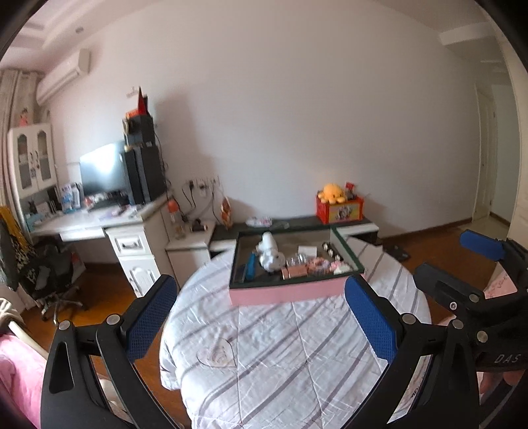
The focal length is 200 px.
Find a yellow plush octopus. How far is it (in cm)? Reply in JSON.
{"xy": [332, 194], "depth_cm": 135.9}
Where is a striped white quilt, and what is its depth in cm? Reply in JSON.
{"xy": [299, 365], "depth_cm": 24.9}
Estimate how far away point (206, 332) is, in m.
0.325
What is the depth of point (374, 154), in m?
1.457
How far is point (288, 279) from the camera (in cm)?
38.0
